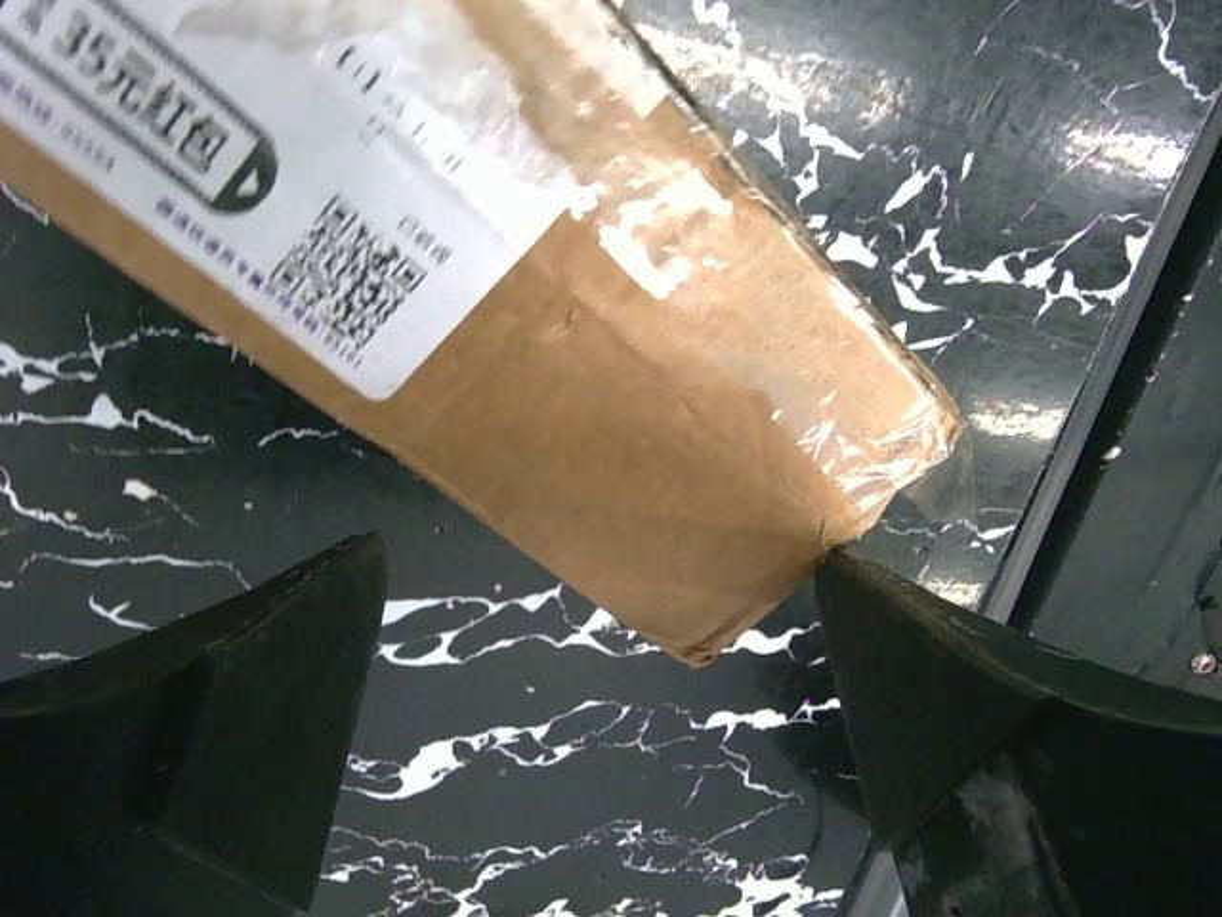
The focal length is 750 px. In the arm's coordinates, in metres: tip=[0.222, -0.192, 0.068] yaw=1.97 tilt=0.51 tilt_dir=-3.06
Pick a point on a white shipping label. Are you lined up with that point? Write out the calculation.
White shipping label: at (298, 170)
Spot straight below the gripper: (604, 561)
Gap right in the image ~ -0.044 m
Gap up in the image ~ 0.073 m
Image right, in the arm's axes = (cos(yaw), sin(yaw)) = (cos(1.97), sin(1.97)) = (-0.389, 0.921)
Image up, in the arm's axes = (-sin(yaw), cos(yaw)) = (-0.921, -0.389)
Move = gap right * image right + gap up * image up = -0.044 * (-0.389, 0.921) + 0.073 * (-0.921, -0.389) = (-0.050, -0.069) m
New position = tip + move = (0.222, -0.192) + (-0.050, -0.069) = (0.172, -0.261) m
Length of the move = sqrt((-0.050)**2 + (-0.069)**2) = 0.085 m
Lined up (within 0.02 m)? 0.085 >= 0.02, so no
